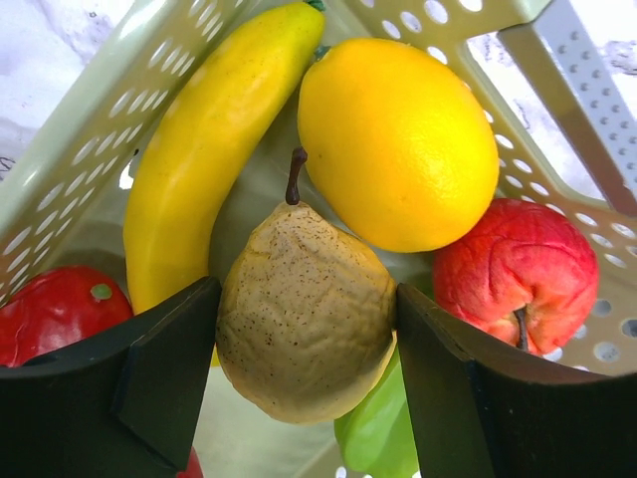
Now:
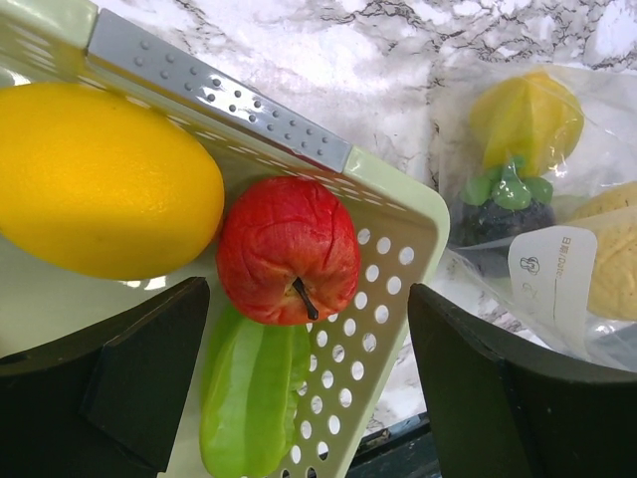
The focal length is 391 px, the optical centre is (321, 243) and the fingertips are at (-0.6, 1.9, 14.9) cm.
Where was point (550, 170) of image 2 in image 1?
out of view
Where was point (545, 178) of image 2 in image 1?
out of view
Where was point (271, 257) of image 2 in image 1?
[522, 275]
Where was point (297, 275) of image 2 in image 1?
[532, 303]
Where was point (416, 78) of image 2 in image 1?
out of view
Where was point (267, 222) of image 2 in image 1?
[528, 241]
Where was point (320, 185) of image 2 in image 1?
[572, 224]
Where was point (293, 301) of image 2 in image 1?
[507, 326]
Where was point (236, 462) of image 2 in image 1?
[370, 457]
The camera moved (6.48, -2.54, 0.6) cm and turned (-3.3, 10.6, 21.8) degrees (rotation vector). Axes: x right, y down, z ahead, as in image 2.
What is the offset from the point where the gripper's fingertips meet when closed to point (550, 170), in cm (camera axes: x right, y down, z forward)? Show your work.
In image 1: out of view, so can't triangulate
Depth by eye ≈ 21.9 cm
Right of the camera ≈ 13.0 cm
Down from the camera ≈ -4.1 cm
Offset = (right, down, depth) − fingertips = (13.0, -4.1, 21.9) − (-0.6, 1.9, 14.9) = (13.6, -6.0, 7.0) cm
Between the fingers? no
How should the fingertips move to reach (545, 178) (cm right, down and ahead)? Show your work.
In image 1: out of view, so can't triangulate
Depth by eye ≈ 21.8 cm
Right of the camera ≈ 12.7 cm
Down from the camera ≈ -3.7 cm
Offset = (right, down, depth) − fingertips = (12.7, -3.7, 21.8) − (-0.6, 1.9, 14.9) = (13.3, -5.6, 6.9) cm
Between the fingers? no
